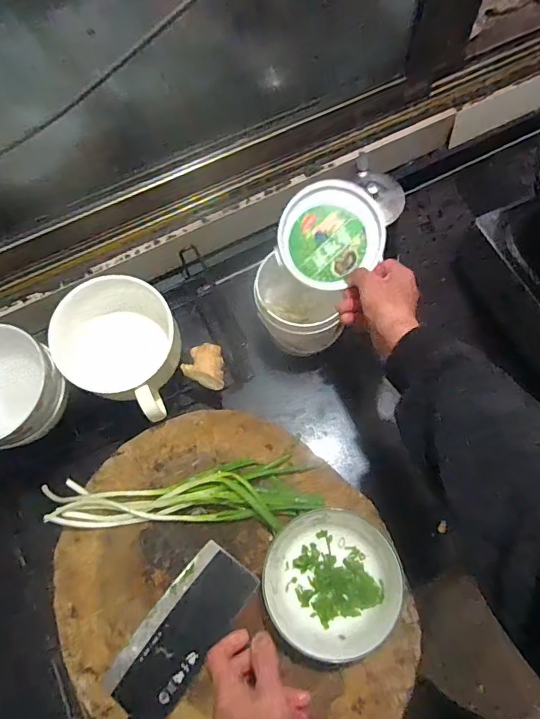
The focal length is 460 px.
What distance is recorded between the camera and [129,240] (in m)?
0.676

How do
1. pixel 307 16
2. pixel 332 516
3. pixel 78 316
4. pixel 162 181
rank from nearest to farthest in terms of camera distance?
pixel 332 516
pixel 78 316
pixel 162 181
pixel 307 16

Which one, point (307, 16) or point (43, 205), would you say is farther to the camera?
point (307, 16)

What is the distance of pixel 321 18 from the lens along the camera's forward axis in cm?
88.7

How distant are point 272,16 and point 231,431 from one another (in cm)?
77.8

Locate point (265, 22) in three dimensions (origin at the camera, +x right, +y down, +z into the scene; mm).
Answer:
(-8, -618, 882)

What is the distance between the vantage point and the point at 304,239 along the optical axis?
0.562 m

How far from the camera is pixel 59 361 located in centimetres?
55.3

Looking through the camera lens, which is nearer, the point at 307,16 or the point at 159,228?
the point at 159,228

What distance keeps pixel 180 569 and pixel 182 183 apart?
1.675ft

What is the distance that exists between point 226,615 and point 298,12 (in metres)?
0.999

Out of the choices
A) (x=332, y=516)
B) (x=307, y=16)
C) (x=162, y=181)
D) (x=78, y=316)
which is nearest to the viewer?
(x=332, y=516)

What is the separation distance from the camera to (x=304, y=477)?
556mm

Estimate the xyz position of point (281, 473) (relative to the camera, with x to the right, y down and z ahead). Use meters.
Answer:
(0.014, 0.139, 0.559)

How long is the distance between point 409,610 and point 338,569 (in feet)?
0.287

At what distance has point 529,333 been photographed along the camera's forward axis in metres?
0.629

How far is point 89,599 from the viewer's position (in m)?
0.515

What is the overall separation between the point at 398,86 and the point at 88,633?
2.722ft

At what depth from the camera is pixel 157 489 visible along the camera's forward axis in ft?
1.835

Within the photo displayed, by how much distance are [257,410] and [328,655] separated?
0.335 metres

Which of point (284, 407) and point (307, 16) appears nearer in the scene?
point (284, 407)

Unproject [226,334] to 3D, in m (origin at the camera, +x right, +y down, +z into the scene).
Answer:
(-0.064, -0.037, 0.700)

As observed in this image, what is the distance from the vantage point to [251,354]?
0.694 m
